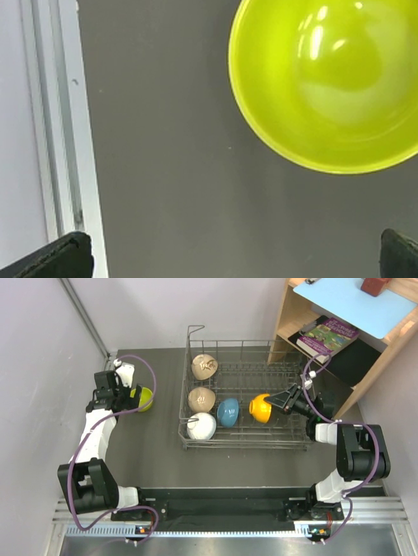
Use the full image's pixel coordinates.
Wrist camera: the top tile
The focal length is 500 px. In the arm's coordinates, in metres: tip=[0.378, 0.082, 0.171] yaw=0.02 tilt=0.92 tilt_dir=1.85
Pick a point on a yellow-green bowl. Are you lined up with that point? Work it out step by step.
Yellow-green bowl: pixel (353, 46)
Going straight down, the gripper lands at: (318, 214)
Gap right in the picture ≈ 0.024 m
Gap up in the picture ≈ 0.088 m
Picture right, in the arm's axes = (cos(yaw), sin(yaw)) = (cos(0.02), sin(0.02)) = (1.000, 0.020)
Picture up, in the arm's axes = (-sin(yaw), cos(yaw)) = (-0.020, 1.000)
Move = gap right × picture right + gap up × picture up = 0.024 × (1.000, 0.020) + 0.088 × (-0.020, 1.000) = (0.022, 0.088) m
New position = tip + move = (0.378, 0.082) + (0.022, 0.088) = (0.400, 0.170) m
Distance to move = √(0.022² + 0.088²) = 0.091 m
Lined up (within 0.02 m)? 0.091 ≥ 0.02, so no
